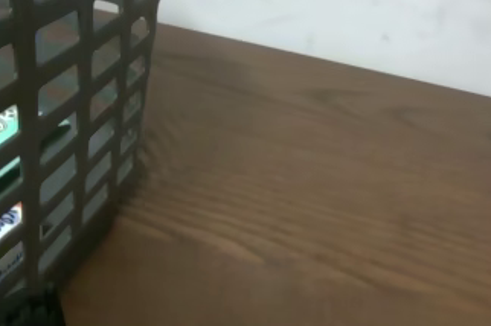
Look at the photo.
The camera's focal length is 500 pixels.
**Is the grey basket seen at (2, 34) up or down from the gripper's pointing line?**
For pointing at the grey basket seen at (2, 34), the required vertical shift in the gripper's own frame is up.

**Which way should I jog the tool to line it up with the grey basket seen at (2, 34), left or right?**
With respect to the fingers, the grey basket seen at (2, 34) is located on the left.

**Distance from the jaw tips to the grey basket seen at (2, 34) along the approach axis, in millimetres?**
The fingertips would come level with the grey basket seen at (2, 34) after a forward move of 73 mm.

